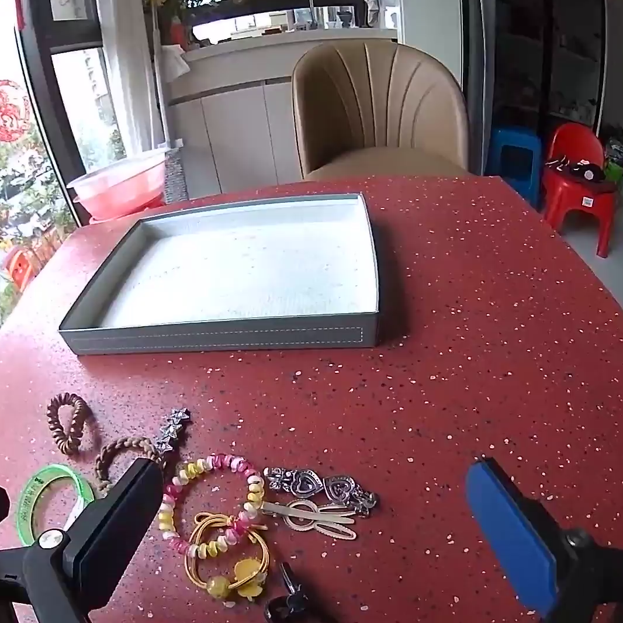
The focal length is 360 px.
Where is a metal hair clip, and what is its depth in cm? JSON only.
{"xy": [301, 484], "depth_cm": 20.6}
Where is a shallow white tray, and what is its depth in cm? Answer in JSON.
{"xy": [279, 272], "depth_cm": 34.6}
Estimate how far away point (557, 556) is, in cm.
5.6
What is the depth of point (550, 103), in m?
1.307
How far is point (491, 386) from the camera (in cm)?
24.1
